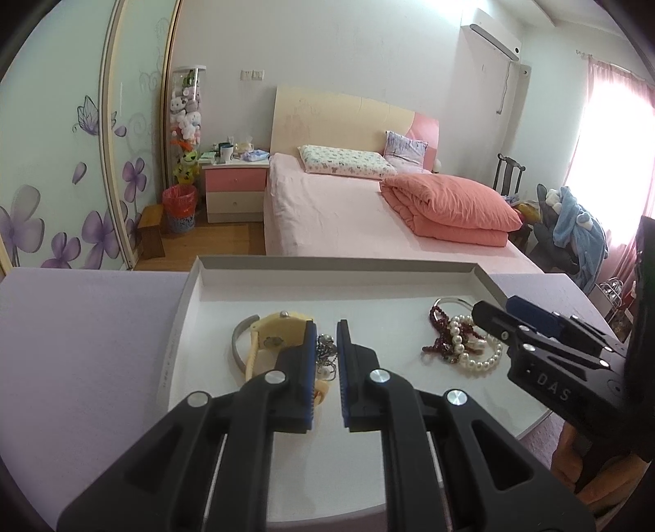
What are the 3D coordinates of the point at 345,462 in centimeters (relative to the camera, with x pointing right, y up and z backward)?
(1.2, -12.1, -12.1)

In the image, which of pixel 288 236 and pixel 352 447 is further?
pixel 288 236

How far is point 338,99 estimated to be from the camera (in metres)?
1.63

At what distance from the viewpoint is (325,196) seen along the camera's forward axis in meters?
1.25

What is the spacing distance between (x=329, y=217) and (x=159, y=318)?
0.95m

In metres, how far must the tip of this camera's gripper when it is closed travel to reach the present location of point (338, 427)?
0.07

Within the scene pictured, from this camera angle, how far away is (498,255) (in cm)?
109.6

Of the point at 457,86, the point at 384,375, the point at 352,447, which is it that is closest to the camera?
the point at 384,375

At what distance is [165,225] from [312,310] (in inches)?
68.06

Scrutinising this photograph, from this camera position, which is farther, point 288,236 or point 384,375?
point 288,236

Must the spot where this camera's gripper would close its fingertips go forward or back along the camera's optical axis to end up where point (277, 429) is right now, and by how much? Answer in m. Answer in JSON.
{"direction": "back", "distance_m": 0.070}

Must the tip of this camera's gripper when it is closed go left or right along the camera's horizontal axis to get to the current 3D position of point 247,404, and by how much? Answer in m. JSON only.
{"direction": "left", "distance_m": 0.021}

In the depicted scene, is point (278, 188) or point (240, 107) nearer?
point (278, 188)

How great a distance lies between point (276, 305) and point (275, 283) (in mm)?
23

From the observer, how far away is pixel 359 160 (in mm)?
1631

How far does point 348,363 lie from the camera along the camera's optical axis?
3.27 inches

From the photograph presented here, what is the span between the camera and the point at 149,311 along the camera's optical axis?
185 mm

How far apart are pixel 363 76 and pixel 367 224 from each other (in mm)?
1442

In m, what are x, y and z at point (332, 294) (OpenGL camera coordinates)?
(0.006, -0.026, -0.242)

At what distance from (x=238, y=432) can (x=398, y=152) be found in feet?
7.05

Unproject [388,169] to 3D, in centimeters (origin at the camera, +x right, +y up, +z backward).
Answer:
(42.8, 67.5, -161.5)

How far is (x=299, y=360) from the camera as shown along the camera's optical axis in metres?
0.09

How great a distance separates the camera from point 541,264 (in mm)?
1433

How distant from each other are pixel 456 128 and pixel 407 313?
258.5 centimetres

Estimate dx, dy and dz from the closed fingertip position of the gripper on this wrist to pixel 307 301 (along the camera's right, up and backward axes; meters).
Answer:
(-0.017, 0.003, -0.101)

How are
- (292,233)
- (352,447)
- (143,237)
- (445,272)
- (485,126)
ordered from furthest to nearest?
(485,126) → (143,237) → (292,233) → (445,272) → (352,447)

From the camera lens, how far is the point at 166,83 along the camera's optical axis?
46.54 inches
